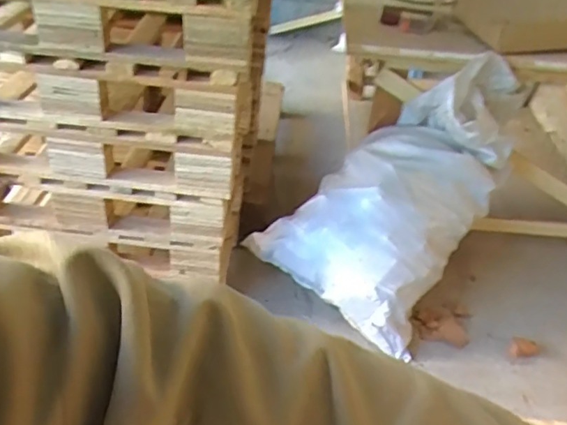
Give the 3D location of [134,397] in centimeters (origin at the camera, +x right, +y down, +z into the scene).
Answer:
(-5.5, 6.9, 20.3)

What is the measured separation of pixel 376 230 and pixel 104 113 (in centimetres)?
69.4

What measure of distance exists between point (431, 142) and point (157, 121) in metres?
0.725

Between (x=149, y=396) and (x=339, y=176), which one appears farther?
(x=339, y=176)

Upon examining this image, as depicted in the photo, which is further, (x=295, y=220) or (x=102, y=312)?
(x=295, y=220)

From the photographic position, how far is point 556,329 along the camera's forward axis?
1.465 metres

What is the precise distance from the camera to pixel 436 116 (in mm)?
1472

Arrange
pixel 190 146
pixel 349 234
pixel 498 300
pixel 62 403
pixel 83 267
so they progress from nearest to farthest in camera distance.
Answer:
pixel 62 403
pixel 83 267
pixel 190 146
pixel 349 234
pixel 498 300

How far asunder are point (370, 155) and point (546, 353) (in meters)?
0.681

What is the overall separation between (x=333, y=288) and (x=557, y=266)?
768 millimetres

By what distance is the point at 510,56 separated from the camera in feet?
4.259

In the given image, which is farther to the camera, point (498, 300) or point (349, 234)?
point (498, 300)

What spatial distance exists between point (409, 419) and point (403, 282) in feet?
3.628

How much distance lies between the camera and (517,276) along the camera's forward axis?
1625mm

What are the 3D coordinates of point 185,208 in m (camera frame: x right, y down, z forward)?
(-0.227, -0.010, 1.259)

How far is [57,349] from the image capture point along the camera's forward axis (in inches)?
8.05

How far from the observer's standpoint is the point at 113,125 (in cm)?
116.1

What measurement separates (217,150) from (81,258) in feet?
3.091

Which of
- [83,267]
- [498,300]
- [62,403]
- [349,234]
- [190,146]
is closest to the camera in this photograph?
[62,403]

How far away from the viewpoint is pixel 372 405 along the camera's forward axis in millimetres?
243

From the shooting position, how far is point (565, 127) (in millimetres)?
2457

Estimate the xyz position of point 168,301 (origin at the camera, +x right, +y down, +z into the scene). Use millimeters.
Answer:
(-52, 40, 245)

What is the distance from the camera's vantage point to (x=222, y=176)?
118.0cm
